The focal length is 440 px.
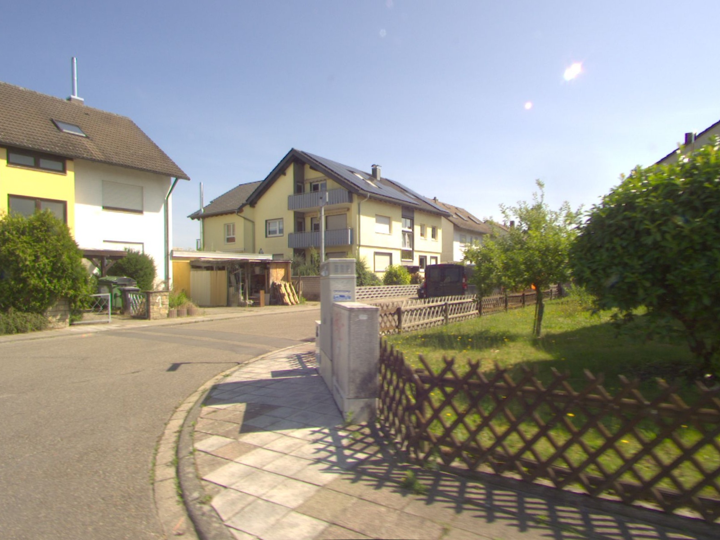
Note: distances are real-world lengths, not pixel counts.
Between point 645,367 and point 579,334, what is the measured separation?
3.45m

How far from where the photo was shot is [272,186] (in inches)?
1419

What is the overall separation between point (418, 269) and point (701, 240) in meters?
33.2

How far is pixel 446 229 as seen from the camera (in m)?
49.5

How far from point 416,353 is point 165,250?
66.0 feet

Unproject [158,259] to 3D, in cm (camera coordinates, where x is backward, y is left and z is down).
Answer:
(-2367, 1064, -52)

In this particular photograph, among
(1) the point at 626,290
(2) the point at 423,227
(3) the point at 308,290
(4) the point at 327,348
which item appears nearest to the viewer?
(1) the point at 626,290

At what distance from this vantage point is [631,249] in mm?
4746

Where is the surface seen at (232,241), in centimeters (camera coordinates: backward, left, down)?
(-3824, 1090, -230)

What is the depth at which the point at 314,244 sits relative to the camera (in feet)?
107

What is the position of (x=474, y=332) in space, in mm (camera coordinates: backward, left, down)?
(-9825, -2564, 1348)

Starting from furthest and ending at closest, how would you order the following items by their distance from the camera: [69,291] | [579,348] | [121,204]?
[121,204] → [69,291] → [579,348]

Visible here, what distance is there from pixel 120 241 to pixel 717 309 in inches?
931

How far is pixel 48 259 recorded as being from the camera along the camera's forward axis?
13.0 m

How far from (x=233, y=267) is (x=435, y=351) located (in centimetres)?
1796

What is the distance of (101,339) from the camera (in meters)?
11.1

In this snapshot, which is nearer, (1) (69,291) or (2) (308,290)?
(1) (69,291)

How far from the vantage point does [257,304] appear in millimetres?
24020

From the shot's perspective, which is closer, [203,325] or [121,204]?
[203,325]

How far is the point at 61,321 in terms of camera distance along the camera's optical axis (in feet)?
45.2

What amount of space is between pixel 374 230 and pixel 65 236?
852 inches

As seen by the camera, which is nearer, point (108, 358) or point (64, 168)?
point (108, 358)

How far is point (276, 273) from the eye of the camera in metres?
24.0
